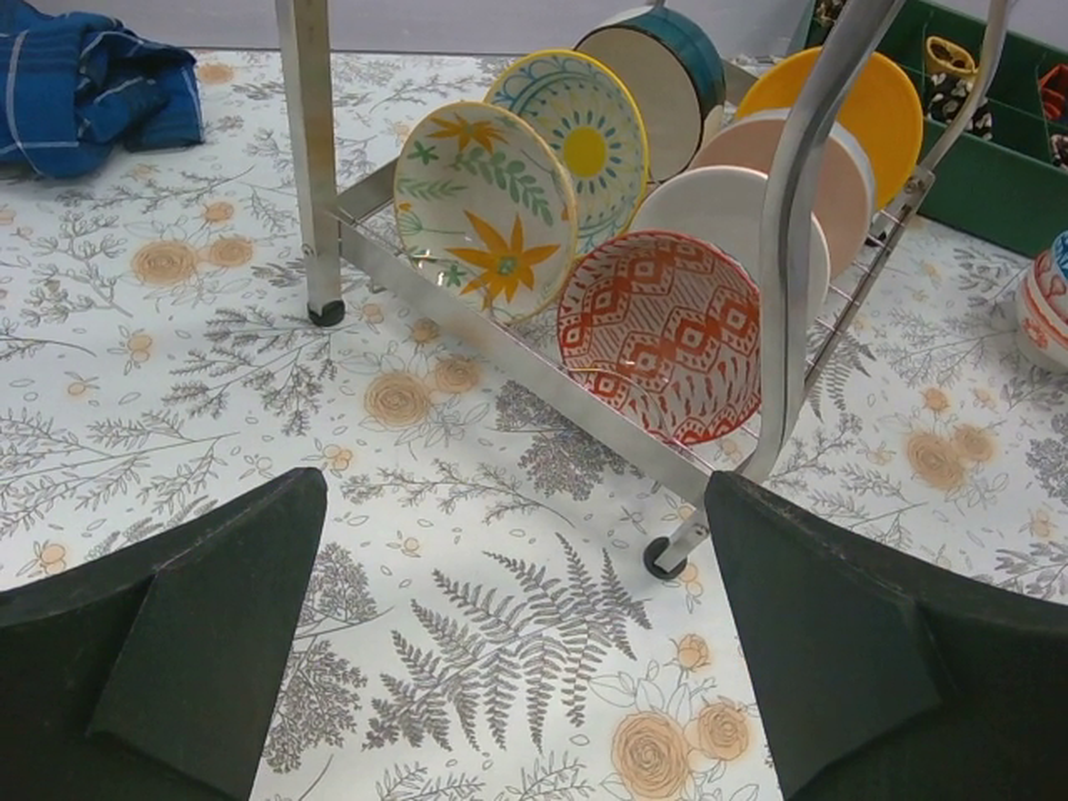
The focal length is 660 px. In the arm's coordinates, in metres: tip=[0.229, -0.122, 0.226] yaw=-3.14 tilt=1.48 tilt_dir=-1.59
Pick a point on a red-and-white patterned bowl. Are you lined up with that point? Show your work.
Red-and-white patterned bowl: at (681, 337)
Going straight down, the gripper lands at: (432, 679)
Gap right in the picture ≈ 0.118 m
Gap up in the picture ≈ 0.170 m
Picture right, in the arm's axes = (cos(yaw), sin(yaw)) = (cos(-3.14), sin(-3.14)) = (-1.000, -0.002)
Picture up, in the arm's axes = (-sin(yaw), cos(yaw)) = (0.002, -1.000)
Move = gap right * picture right + gap up * picture up = 0.118 * (-1.000, -0.002) + 0.170 * (0.002, -1.000) = (-0.118, -0.170) m
New position = tip + move = (0.229, -0.122) + (-0.118, -0.170) = (0.111, -0.292) m
Distance to move = sqrt((-0.118)^2 + (-0.170)^2) = 0.207 m
Lined up (within 0.02 m)? 0.207 >= 0.02, so no
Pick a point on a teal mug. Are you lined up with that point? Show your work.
Teal mug: at (668, 67)
Going straight down, the gripper lands at: (432, 679)
Gap right in the picture ≈ 0.106 m
Gap up in the picture ≈ 0.335 m
Picture right, in the arm's axes = (cos(yaw), sin(yaw)) = (cos(-3.14), sin(-3.14)) = (-1.000, -0.002)
Picture up, in the arm's axes = (-sin(yaw), cos(yaw)) = (0.002, -1.000)
Move = gap right * picture right + gap up * picture up = 0.106 * (-1.000, -0.002) + 0.335 * (0.002, -1.000) = (-0.105, -0.335) m
New position = tip + move = (0.229, -0.122) + (-0.105, -0.335) = (0.124, -0.457) m
Distance to move = sqrt((-0.105)^2 + (-0.335)^2) = 0.351 m
Lined up (within 0.02 m)? 0.351 >= 0.02, so no
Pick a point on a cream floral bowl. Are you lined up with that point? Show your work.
Cream floral bowl: at (484, 209)
Going straight down, the gripper lands at: (432, 679)
Gap right in the picture ≈ 0.003 m
Gap up in the picture ≈ 0.255 m
Picture right, in the arm's axes = (cos(yaw), sin(yaw)) = (cos(-3.14), sin(-3.14)) = (-1.000, -0.002)
Picture up, in the arm's axes = (-sin(yaw), cos(yaw)) = (0.002, -1.000)
Move = gap right * picture right + gap up * picture up = 0.003 * (-1.000, -0.002) + 0.255 * (0.002, -1.000) = (-0.002, -0.255) m
New position = tip + move = (0.229, -0.122) + (-0.002, -0.255) = (0.227, -0.377) m
Distance to move = sqrt((-0.002)^2 + (-0.255)^2) = 0.255 m
Lined up (within 0.02 m)? 0.255 >= 0.02, so no
